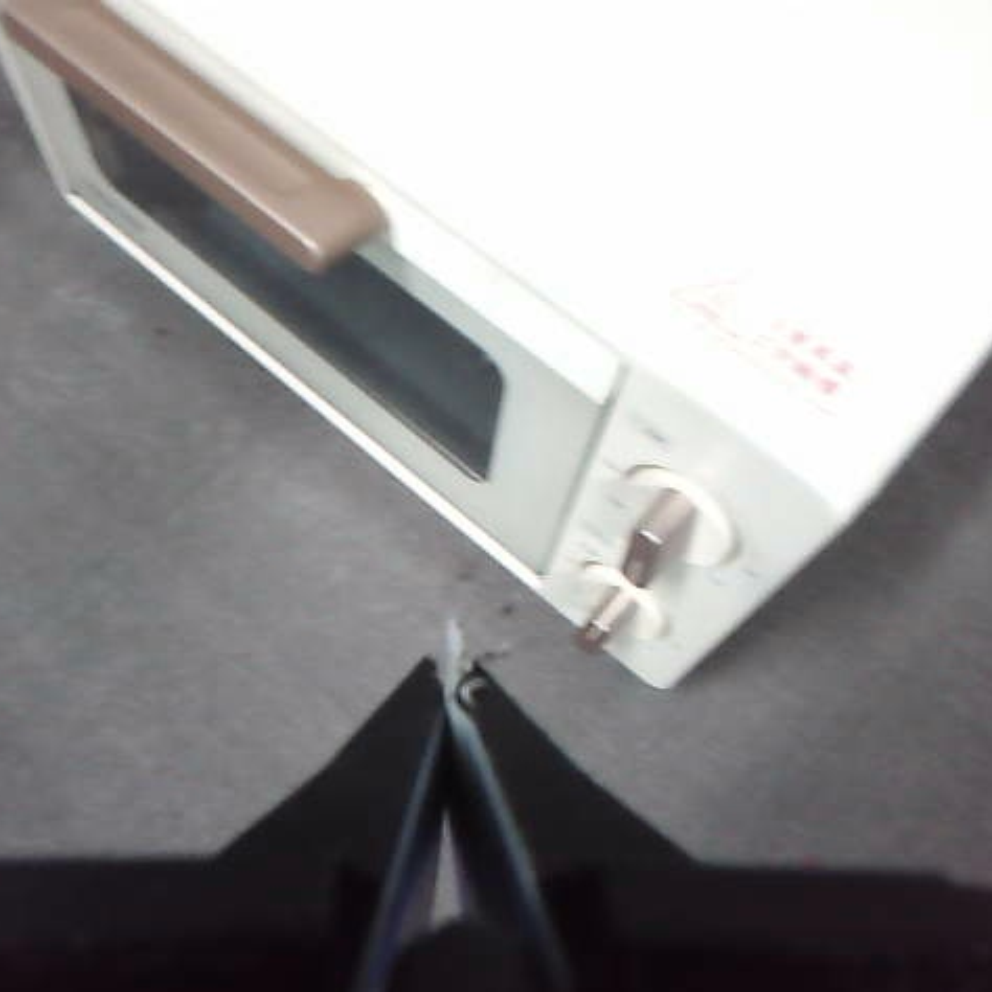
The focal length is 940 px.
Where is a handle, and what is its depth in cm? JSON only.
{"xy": [312, 214], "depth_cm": 25.3}
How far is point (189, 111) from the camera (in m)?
0.267
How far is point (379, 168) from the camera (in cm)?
25.0
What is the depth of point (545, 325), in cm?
24.7
